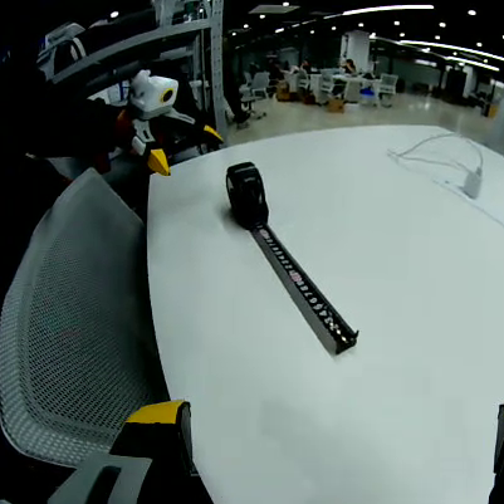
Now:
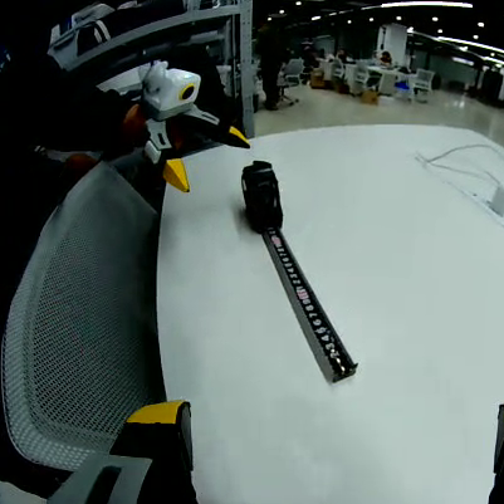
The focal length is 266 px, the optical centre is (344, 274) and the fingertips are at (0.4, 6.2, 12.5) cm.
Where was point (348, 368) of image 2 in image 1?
[349, 338]
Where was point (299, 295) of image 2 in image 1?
[293, 278]
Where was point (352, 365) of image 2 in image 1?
[353, 334]
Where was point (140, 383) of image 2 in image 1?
[139, 379]
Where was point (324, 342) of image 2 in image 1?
[323, 317]
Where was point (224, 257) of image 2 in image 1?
[214, 252]
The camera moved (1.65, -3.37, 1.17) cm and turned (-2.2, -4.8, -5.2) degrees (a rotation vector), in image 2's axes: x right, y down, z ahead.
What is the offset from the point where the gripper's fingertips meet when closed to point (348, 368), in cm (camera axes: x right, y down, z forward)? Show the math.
Match in image 1: (349, 338)
Lens distortion: too large to triangulate
Estimated depth ≈ 23.2 cm
Right of the camera ≈ 0.4 cm
Down from the camera ≈ 8.6 cm
Offset = (right, down, depth) - fingertips = (0.4, 8.6, 23.2) - (0.4, 6.2, 12.5) = (0.0, 2.4, 10.7) cm
Between the fingers? no
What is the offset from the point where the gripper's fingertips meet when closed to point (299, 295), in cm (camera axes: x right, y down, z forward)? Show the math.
Match in image 1: (293, 278)
Lens distortion: small
With the camera's turn undone = (293, 278) rotated by (2.2, 4.8, 5.2) degrees = (316, 264)
Disparity in y = 264 - 295 = -31 px
Pixels from centre = 264 - 274 = -10 px
Depth = (focal length * move down - pixels from centre * move ahead) / disparity = (266 * (-3.37) - (-10) * 1.17) / (-31) = (-896.42 - (-11.7)) / (-31) = -884.72 / (-31) = 28.5 cm
Right of the camera = (x - centre x) * depth / focal length = (299 - 344) * 28.5 / 266 = -4.8 cm
Down from the camera = (y - centre y) * depth / focal length = (295 - 274) * 28.5 / 266 = 2.2 cm
Offset = (right, down, depth) - fingertips = (-4.8, 2.2, 28.5) - (0.4, 6.2, 12.5) = (-5.2, -4.0, 16.0) cm
Between the fingers? no
